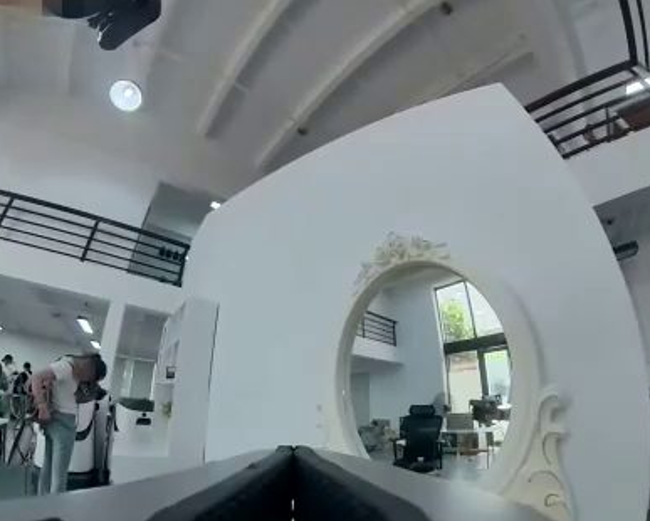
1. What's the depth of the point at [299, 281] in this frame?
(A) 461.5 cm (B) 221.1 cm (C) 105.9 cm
C
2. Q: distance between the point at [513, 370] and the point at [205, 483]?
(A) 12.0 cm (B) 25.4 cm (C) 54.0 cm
C
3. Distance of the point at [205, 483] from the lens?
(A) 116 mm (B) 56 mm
B
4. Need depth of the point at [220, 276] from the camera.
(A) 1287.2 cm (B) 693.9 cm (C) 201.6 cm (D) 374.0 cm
C
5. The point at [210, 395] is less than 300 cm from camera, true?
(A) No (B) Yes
B
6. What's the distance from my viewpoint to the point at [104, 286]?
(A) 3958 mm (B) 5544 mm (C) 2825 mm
C
